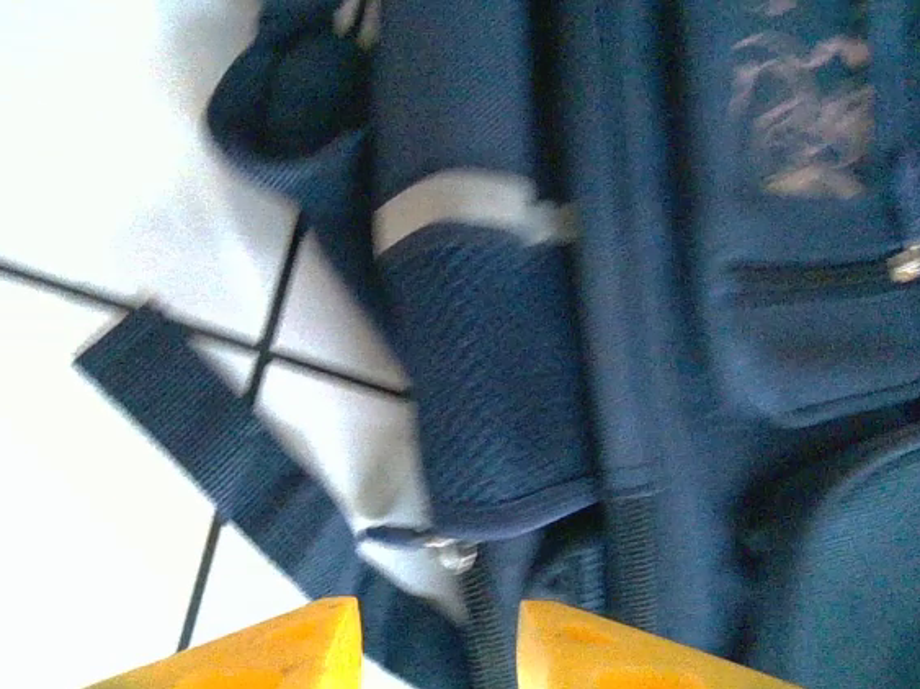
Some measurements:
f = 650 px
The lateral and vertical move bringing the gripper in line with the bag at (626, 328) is 1.8 inches to the right and 0.7 inches up.
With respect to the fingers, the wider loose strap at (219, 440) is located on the left.
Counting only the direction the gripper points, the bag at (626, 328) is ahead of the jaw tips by 3.1 inches.
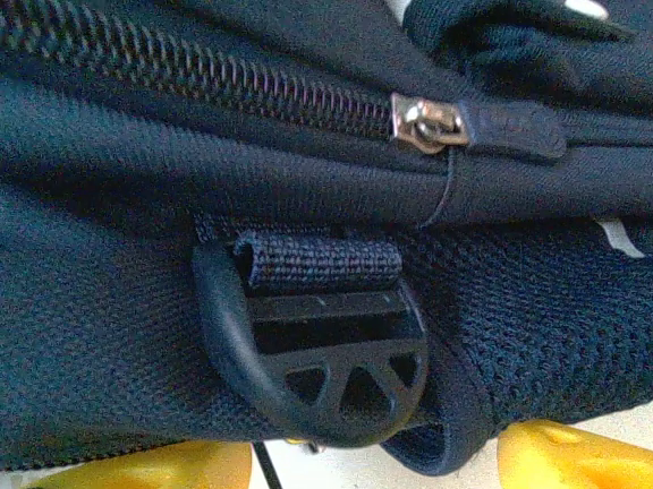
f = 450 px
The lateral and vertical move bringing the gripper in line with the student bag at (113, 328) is 1.4 inches to the left and 1.6 inches up.
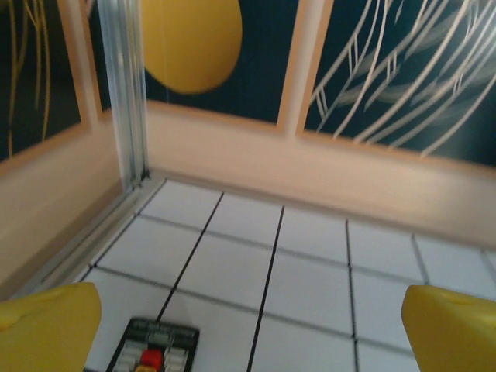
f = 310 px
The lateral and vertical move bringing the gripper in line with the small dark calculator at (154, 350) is 3.2 inches to the left and 6.7 inches down.
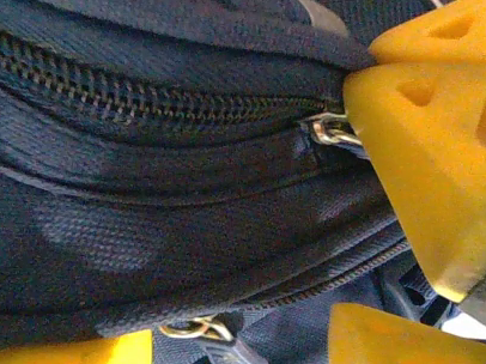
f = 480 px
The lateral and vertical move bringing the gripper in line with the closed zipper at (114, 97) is 0.7 inches to the left and 1.9 inches up.
